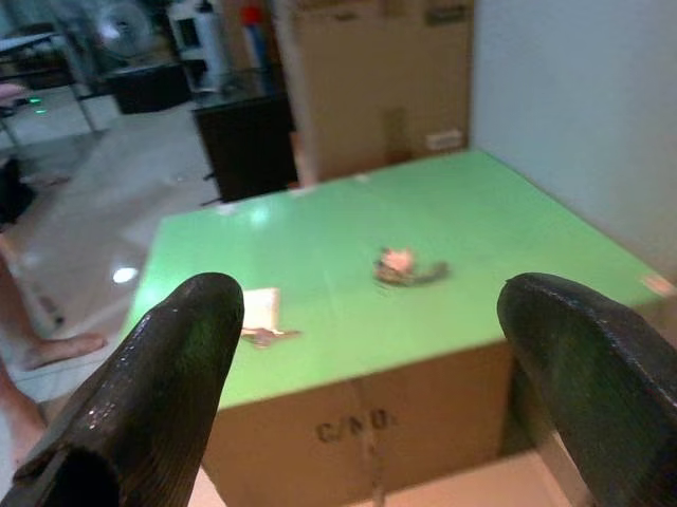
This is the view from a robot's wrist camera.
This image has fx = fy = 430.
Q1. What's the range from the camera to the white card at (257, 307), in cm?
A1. 55.4 centimetres

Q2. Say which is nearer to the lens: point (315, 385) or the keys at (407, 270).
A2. point (315, 385)

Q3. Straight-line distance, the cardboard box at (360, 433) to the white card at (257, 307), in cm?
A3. 29.7 centimetres

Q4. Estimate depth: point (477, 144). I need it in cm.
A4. 87.3 centimetres

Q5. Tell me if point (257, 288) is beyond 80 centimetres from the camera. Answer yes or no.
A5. no

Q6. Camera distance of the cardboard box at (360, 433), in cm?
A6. 69.5 centimetres

